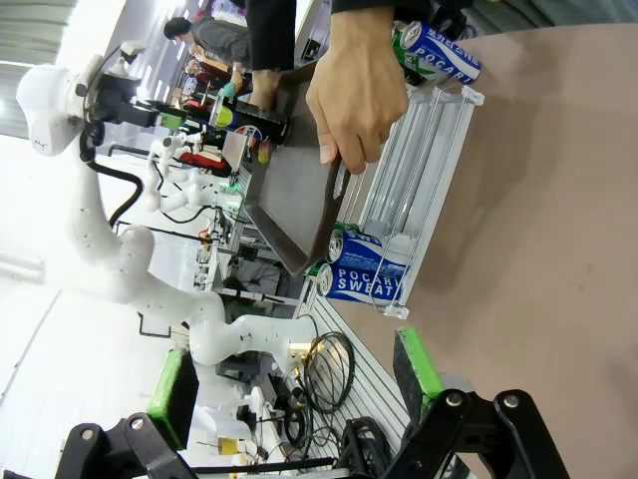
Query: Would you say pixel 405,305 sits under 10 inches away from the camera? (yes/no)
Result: No
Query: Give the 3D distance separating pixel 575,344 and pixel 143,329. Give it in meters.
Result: Somewhere around 3.838 meters.
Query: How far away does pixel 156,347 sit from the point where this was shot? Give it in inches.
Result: About 134.2 inches.
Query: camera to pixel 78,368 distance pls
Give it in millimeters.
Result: The camera is 2616 millimeters from pixel 78,368.
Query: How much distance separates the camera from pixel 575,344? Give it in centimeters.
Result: Roughly 30.6 centimeters.
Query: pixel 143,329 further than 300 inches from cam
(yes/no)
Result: No
